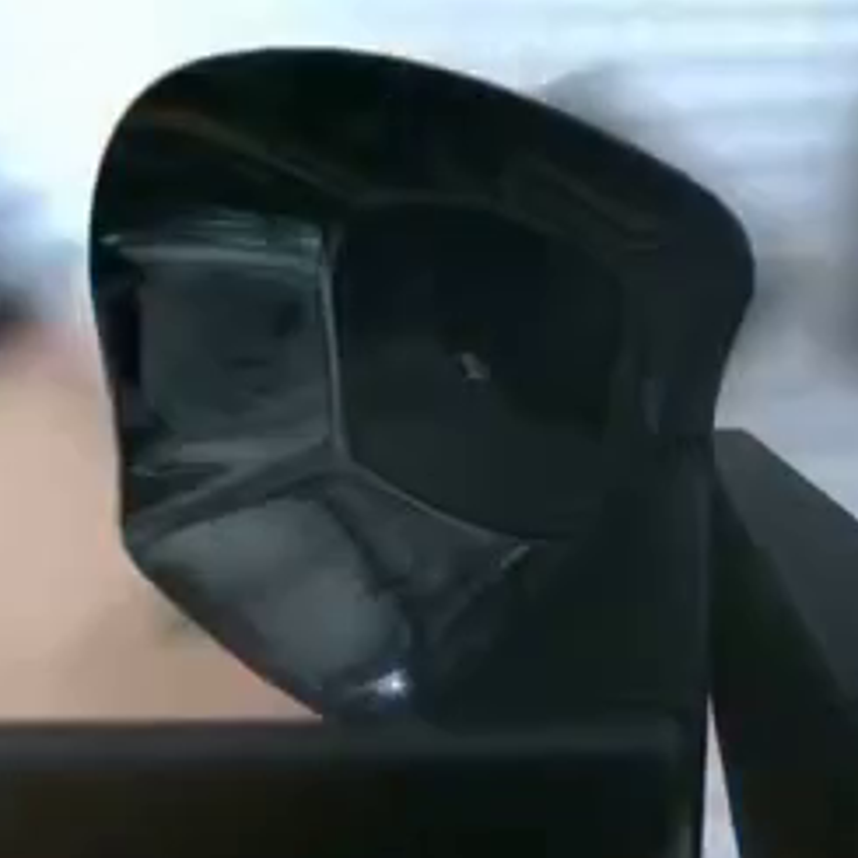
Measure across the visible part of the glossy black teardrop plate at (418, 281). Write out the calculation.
True size ≈ 8.1 cm
Edges: (294, 693), (468, 83)
Apparent size = √((468 − 294)² + (693 − 83)²) = 634 px
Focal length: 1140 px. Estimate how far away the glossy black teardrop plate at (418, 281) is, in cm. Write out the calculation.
Depth = focal length × true size ÷ apparent size = 1140 × 8.1 ÷ 634 = 14.6 cm
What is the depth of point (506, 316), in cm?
14.8
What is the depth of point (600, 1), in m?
0.241
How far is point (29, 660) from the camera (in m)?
0.349
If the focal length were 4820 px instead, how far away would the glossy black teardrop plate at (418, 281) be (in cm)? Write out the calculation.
Depth = focal length × true size ÷ apparent size = 4820 × 8.1 ÷ 634 = 61.6 cm
